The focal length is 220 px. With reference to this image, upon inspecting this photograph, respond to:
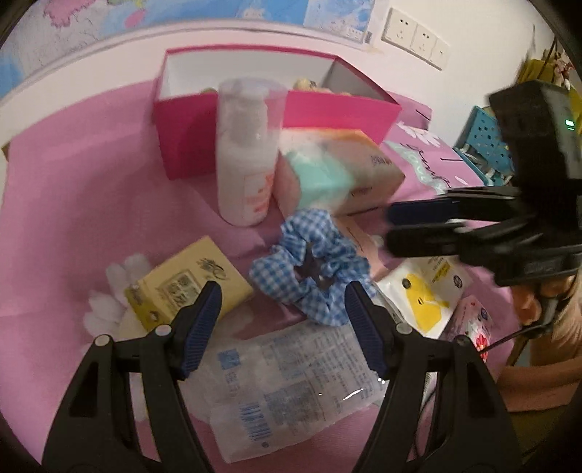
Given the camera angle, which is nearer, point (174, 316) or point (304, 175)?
point (174, 316)

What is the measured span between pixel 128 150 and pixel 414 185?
15.71 inches

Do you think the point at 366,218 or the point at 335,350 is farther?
the point at 366,218

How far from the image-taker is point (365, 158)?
0.629 feet

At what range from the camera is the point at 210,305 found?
0.097 meters

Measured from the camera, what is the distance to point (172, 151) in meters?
0.181

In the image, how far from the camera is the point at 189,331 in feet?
0.240

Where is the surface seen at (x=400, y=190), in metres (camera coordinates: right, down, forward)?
(0.157, -0.051, 0.265)

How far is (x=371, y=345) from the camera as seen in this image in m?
0.075

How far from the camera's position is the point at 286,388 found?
106mm

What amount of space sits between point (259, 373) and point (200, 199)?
0.510 ft

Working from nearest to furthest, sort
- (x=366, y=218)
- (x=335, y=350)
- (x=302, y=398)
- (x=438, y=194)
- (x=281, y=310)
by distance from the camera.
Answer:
(x=302, y=398)
(x=335, y=350)
(x=281, y=310)
(x=366, y=218)
(x=438, y=194)

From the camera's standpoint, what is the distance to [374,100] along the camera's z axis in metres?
0.207

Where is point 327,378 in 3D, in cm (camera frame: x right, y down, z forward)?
(2.7, 9.1, 11.2)

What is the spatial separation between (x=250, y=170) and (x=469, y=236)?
0.136 meters

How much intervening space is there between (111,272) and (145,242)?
39 millimetres

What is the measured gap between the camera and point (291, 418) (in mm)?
93

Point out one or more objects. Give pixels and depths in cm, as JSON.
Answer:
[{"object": "printed pouch", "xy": [291, 382], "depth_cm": 10.9}, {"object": "gingham scrunchie", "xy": [312, 262], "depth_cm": 15.1}, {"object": "magenta box", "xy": [338, 112], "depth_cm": 20.8}, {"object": "bottle", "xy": [247, 160], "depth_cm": 13.8}]
